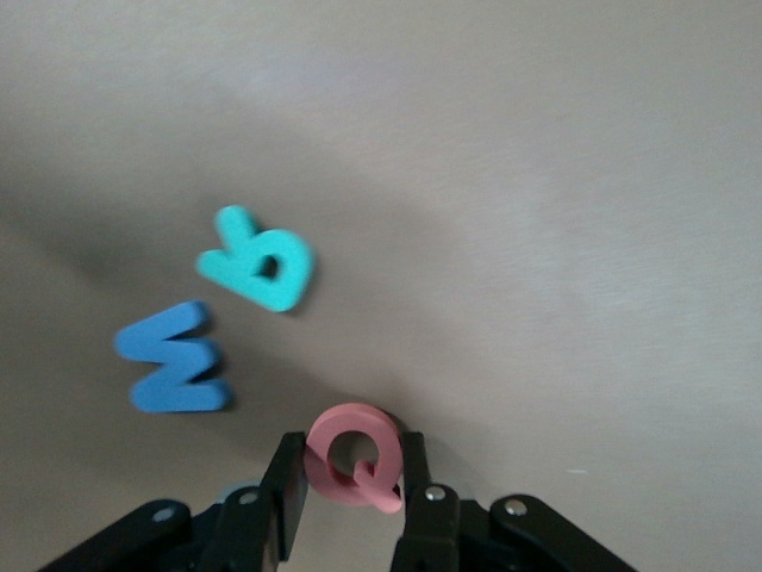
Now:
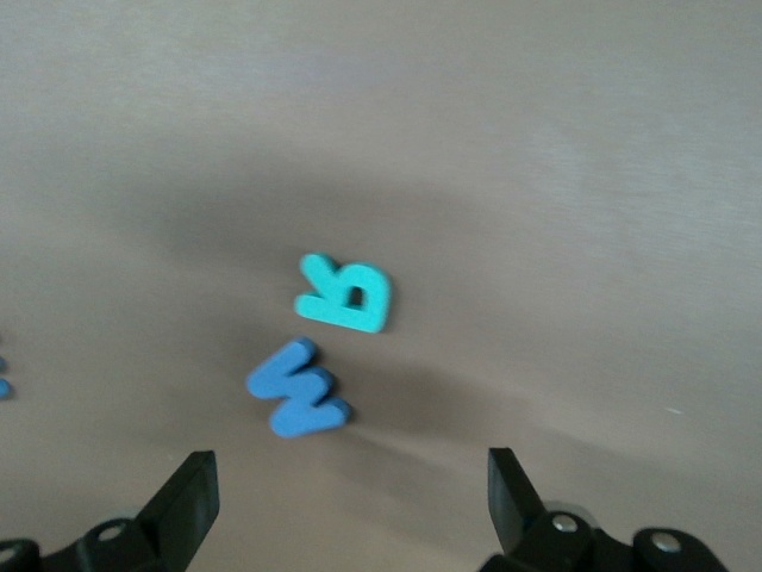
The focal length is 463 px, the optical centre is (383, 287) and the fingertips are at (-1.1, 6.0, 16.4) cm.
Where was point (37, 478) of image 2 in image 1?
out of view
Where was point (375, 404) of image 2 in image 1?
[261, 395]
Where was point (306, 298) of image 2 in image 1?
[212, 255]
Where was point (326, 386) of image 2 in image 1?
[209, 362]
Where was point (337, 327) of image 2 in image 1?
[239, 296]
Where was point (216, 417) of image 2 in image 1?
[64, 371]
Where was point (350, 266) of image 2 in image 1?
[274, 231]
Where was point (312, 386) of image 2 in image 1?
[193, 358]
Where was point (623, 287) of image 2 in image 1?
[555, 327]
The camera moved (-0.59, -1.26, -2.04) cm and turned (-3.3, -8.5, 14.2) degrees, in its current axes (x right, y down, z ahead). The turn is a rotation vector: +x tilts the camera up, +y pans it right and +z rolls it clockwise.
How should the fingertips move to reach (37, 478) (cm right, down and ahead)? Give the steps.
Same point in image 1: out of view, so can't triangulate
Depth by eye: about 22.6 cm
Right of the camera: about -17.1 cm
Down from the camera: about 9.4 cm
Offset = (right, down, depth) - fingertips = (-17.1, 9.4, 22.6) - (-1.1, 6.0, 16.4) = (-16.0, 3.4, 6.2) cm
If I closed now, would that point be between the fingertips? no
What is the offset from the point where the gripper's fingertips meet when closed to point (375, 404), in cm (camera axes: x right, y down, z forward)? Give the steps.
Same point in image 1: (261, 395)
Lens distortion: small
Without the rotation = (261, 395) rotated by (3.3, 8.5, -14.2) degrees = (358, 383)
Parallax in y = 383 - 404 = -21 px
Pixels from centre = 383 - 287 = 96 px
Depth = (focal length * move down - pixels from centre * move ahead) / parallax = (463 * (-1.26) - 96 * (-2.04)) / (-21) = (-583.38 - (-195.84)) / (-21) = -387.54 / (-21) = 18.5 cm
Right of the camera = (x - centre x) * depth / focal length = (375 - 383) * 18.5 / 463 = -0.3 cm
Down from the camera = (y - centre y) * depth / focal length = (404 - 287) * 18.5 / 463 = 4.7 cm
Offset = (right, down, depth) - fingertips = (-0.3, 4.7, 18.5) - (-1.1, 6.0, 16.4) = (0.8, -1.3, 2.1) cm
If I closed now, would that point be between the fingertips? no
